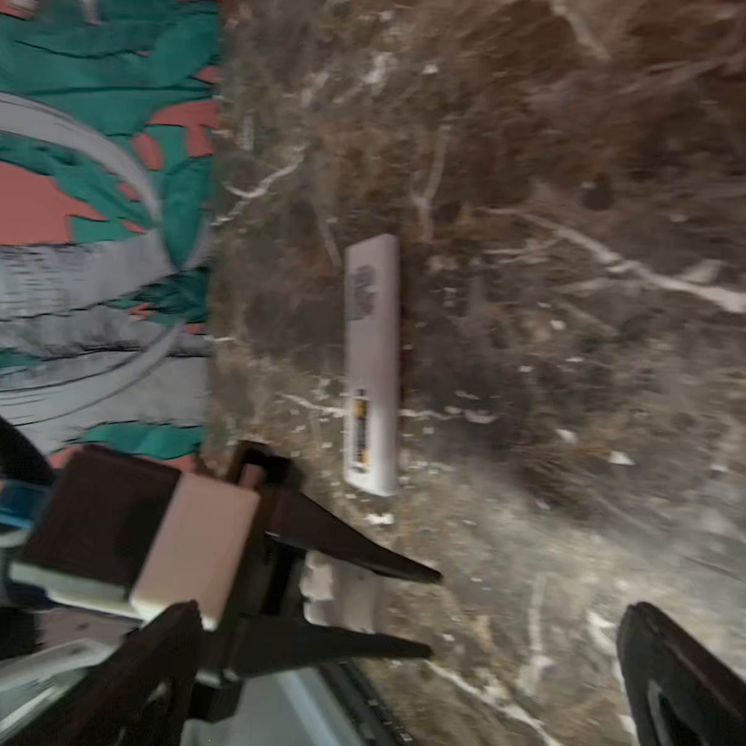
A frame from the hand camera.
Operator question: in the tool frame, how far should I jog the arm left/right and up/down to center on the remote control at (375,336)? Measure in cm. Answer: 2.0 centimeters left, 2.2 centimeters down
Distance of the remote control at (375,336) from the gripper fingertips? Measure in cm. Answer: 23.7 centimeters
